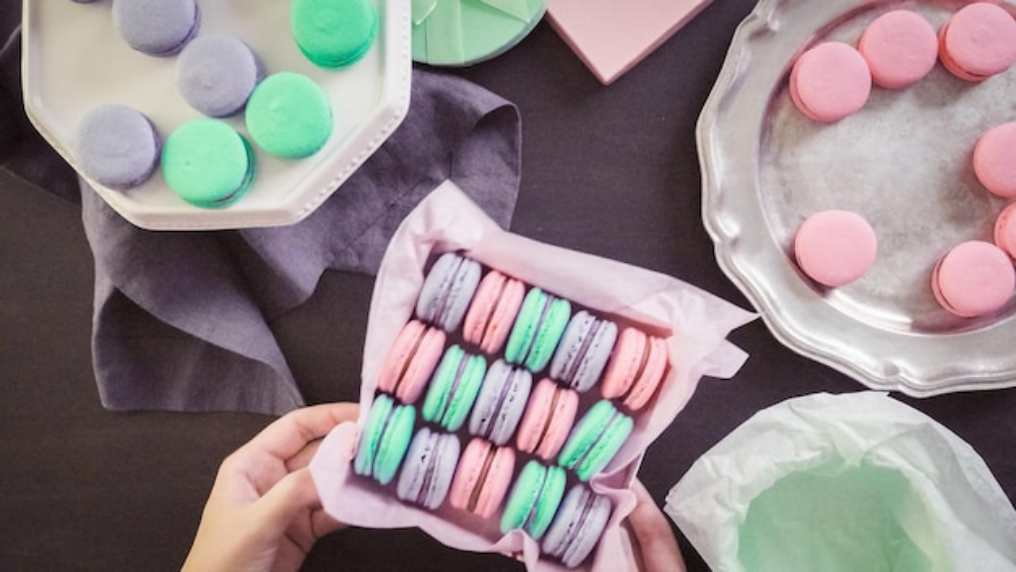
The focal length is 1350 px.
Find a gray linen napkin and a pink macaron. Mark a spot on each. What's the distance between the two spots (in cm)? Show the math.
Gray linen napkin: at (270, 272), depth ≈ 77.4 cm
Pink macaron: at (635, 368), depth ≈ 71.3 cm
Gap across the image ≈ 20.9 cm
Depth gap = 77.4 - 71.3 = 6.1 cm
Straight-line distance = sqrt(gap across the image^2 + depth gap^2) = sqrt(20.9^2 + 6.1^2) = 21.8 cm
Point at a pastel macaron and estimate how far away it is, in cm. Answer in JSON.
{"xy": [208, 163], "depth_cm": 68.6}
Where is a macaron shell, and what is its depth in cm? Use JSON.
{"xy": [500, 402], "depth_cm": 71.7}
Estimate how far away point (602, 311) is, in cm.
74.3
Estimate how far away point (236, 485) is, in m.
0.744
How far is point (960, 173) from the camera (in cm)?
76.8
